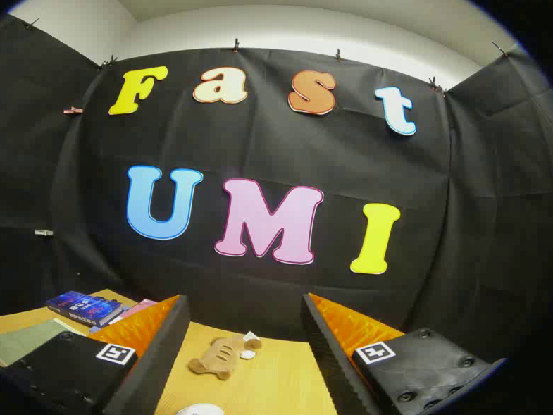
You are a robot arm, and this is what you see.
### Is point (x=206, y=331) in front of point (x=272, y=310), as seen from the camera? True or false?
true

### the camera and point (x=280, y=280) more than 100 cm apart? True or false?
false

### Depth of point (x=184, y=66) from the viewer? Measure in cm.
90.0

### Depth of point (x=276, y=252) from the viewer? Measure in cm.
81.1

### At what distance from the camera does point (x=113, y=220) appear? Measure in cm.
83.4

### How far into the scene is point (x=199, y=65), counting from the camera? Measure in cm.
89.5

